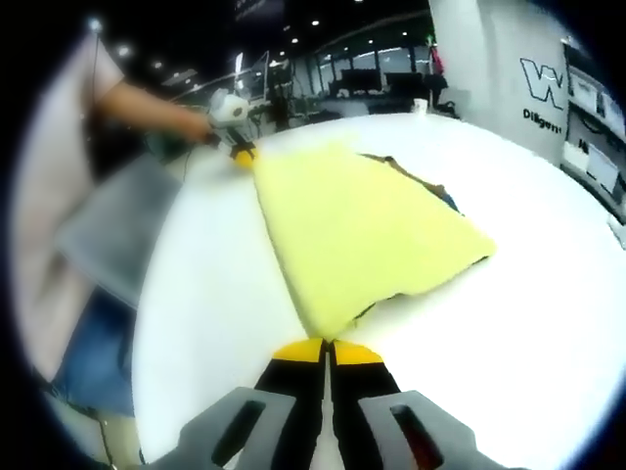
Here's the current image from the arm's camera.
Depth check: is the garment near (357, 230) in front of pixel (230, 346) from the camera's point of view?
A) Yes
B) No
B
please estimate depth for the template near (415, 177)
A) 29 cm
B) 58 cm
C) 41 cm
A
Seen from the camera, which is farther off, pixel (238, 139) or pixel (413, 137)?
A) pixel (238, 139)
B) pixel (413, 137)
B
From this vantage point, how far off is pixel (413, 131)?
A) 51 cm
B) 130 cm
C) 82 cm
A
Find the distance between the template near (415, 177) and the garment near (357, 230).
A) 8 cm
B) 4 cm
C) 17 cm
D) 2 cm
C
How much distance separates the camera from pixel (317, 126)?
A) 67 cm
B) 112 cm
A
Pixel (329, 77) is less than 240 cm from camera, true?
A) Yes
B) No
B
